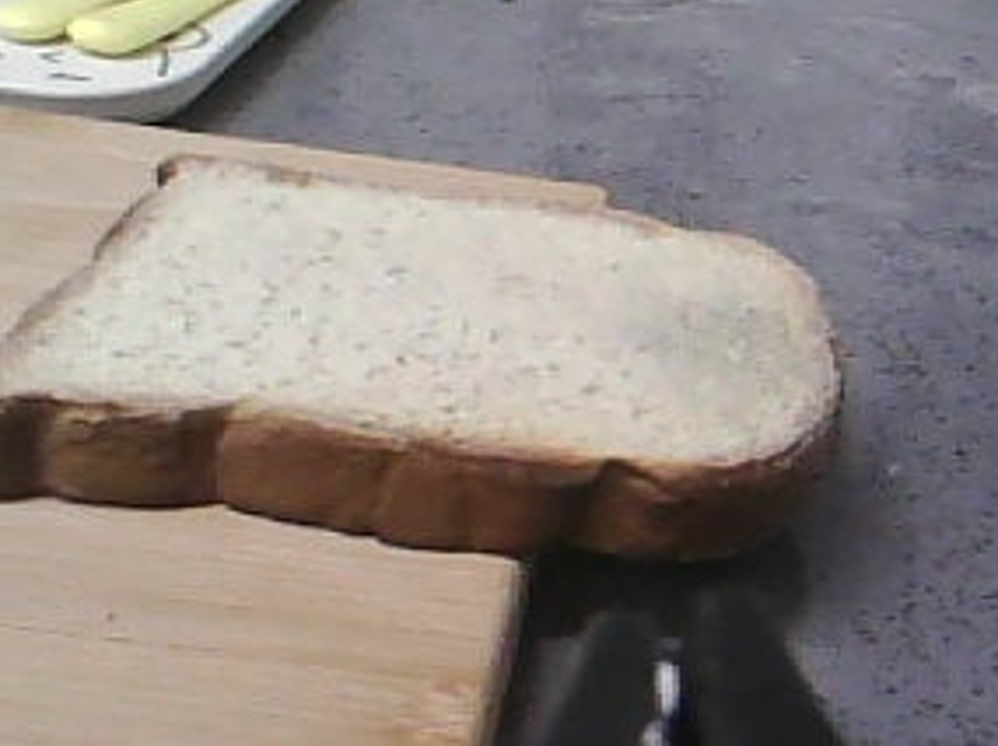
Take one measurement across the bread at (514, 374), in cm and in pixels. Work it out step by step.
True size ≈ 13.7 cm
Edges: (19, 319), (836, 410)
Size in the image = sqrt((836 - 19)^2 + (410 - 319)^2) = 822 px
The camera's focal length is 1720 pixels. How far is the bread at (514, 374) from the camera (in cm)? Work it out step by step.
Depth = focal length * true size / size in the image = 1720 * 13.7 / 822 = 28.7 cm
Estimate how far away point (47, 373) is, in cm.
26.9
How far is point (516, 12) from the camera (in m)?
0.618
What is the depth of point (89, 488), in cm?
26.6
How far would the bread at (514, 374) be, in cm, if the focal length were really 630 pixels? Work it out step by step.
Depth = focal length * true size / size in the image = 630 * 13.7 / 822 = 10.5 cm
